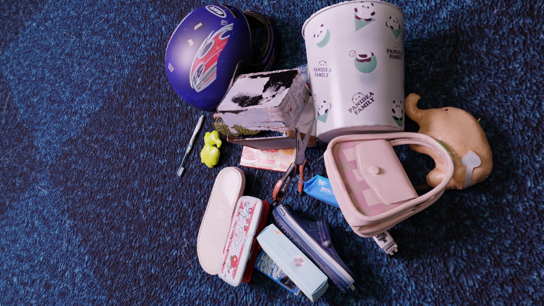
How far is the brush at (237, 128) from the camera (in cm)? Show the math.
Opposite edges: (213, 115), (257, 134)
Actual size parallel to the image plane ≈ 12.9 cm
Size in the image = √((257 - 213)² + (134 - 115)²) = 48 px
Focal length ≈ 390 px
Distance = focal length × actual size / size in the image = 390 × 12.9 / 48 = 104.8 cm
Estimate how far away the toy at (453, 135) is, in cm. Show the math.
Opposite edges: (448, 106), (448, 188)
Actual size parallel to the image plane ≈ 17.0 cm
Size in the image = 188 - 106 = 82 px
Distance = focal length × actual size / size in the image = 390 × 17.0 / 82 = 80.9 cm
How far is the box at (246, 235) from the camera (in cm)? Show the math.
Opposite edges: (255, 197), (231, 285)
Actual size parallel to the image plane ≈ 21.1 cm
Size in the image = √((255 - 231)² + (285 - 197)²) = 91 px
Distance = focal length × actual size / size in the image = 390 × 21.1 / 91 = 90.4 cm
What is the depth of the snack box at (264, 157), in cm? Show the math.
Opposite edges: (240, 159), (294, 159)
Actual size parallel to the image plane ≈ 13.7 cm
Size in the image = 294 - 240 = 54 px
Distance = focal length × actual size / size in the image = 390 × 13.7 / 54 = 98.9 cm
